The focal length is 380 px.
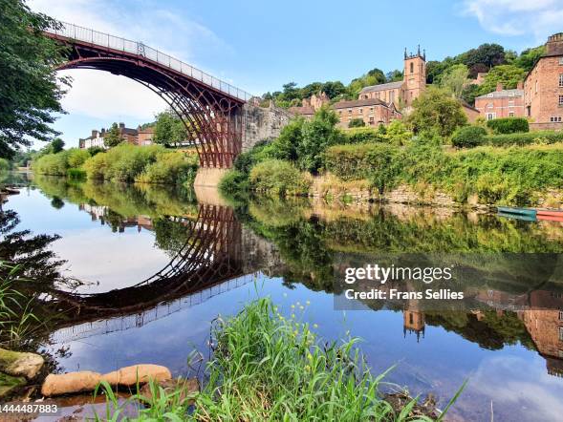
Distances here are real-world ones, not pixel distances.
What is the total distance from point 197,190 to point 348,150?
16.7m

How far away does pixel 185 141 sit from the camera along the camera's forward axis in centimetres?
6373

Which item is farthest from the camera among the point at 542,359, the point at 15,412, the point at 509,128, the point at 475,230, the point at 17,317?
the point at 509,128

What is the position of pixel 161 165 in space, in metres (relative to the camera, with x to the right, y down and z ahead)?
(-13.39, -5.05, 42.73)

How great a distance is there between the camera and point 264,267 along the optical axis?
8.39 metres

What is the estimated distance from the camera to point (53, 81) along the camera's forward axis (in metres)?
13.0

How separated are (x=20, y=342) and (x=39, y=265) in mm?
4039

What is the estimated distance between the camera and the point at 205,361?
162 inches

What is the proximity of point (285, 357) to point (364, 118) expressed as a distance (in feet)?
179

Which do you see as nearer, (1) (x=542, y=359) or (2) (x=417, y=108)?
(1) (x=542, y=359)

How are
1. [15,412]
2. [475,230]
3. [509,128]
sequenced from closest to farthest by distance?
[15,412]
[475,230]
[509,128]

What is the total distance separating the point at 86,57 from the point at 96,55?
94 centimetres

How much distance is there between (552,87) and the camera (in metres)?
29.5

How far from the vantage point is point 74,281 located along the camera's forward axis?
23.1 ft

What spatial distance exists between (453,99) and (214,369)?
29.3 meters

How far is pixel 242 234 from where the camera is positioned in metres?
12.7

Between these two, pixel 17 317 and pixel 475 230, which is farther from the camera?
pixel 475 230

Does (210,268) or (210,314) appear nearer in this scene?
(210,314)

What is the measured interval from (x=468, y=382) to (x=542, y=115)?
33.4 m

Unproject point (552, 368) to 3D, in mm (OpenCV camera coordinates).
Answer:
(2834, 1647, 4031)

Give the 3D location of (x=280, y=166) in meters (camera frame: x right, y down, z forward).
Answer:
(-0.07, -3.31, 28.61)

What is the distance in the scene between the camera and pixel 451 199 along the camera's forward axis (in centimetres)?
2070

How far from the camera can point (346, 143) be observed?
27.3 m
